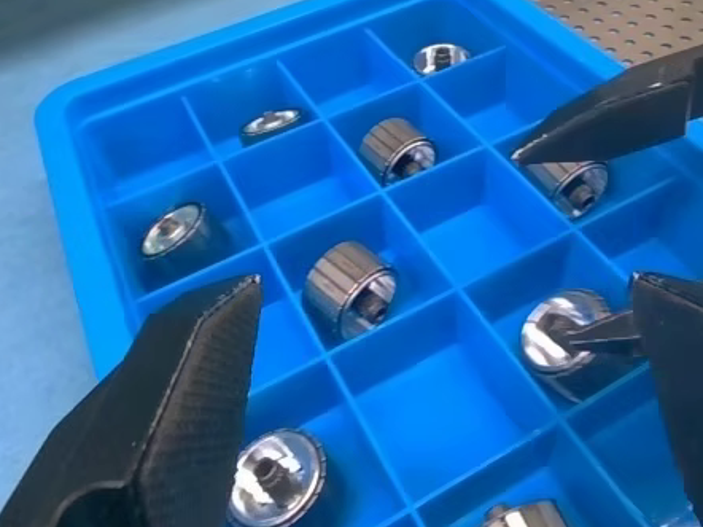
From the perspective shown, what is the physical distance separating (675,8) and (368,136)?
25.1 centimetres

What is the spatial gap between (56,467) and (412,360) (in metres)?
0.175

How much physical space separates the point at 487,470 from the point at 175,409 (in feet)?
0.446

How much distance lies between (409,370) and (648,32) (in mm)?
279

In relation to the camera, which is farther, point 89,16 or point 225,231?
point 89,16

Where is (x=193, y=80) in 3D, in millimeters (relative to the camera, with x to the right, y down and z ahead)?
(-76, -88, 299)

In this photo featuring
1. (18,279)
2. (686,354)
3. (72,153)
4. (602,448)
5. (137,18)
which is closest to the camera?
(686,354)

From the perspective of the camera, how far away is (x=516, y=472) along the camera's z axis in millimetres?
192

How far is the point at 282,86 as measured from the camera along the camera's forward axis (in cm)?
31.3

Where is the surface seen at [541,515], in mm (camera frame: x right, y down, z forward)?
(52, 69, 170)

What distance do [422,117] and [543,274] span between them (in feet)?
0.341

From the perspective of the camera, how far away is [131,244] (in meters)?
0.263

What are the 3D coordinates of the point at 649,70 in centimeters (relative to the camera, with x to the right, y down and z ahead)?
(8.8, -5.7, 17.6)

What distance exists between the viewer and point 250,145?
0.966ft

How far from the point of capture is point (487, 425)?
21.4cm

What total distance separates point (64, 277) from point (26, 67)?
0.657 feet

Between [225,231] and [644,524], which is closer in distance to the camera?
[644,524]

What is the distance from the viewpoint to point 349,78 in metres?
0.325

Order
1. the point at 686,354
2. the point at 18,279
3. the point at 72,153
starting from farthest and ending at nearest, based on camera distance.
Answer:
the point at 18,279 > the point at 72,153 > the point at 686,354

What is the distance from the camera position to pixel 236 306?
9.1 cm

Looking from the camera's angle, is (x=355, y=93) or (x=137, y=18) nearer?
(x=355, y=93)

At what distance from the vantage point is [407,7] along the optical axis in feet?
1.047

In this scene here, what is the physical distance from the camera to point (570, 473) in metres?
0.187
